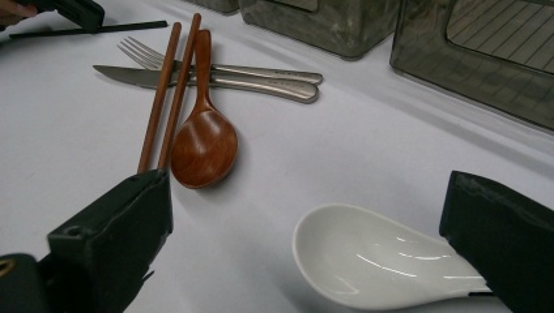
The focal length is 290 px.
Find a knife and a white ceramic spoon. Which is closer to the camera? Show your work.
Knife: pixel (297, 90), depth: about 20.5 cm
White ceramic spoon: pixel (378, 266), depth: about 11.7 cm
Comparison: 11.7 < 20.5
Closer to the camera: white ceramic spoon
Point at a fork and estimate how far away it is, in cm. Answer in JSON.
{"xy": [146, 56], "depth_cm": 28.9}
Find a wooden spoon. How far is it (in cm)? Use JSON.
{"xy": [204, 149], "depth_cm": 16.8}
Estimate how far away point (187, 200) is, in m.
0.16
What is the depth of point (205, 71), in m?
0.23
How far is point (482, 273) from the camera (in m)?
0.07
